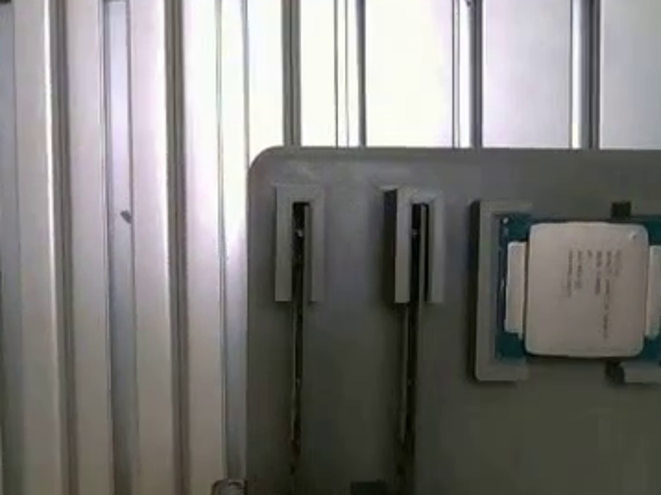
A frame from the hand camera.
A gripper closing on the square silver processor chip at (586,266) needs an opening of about 3.8 centimetres.
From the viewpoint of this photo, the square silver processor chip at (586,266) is 22.5 centimetres away.
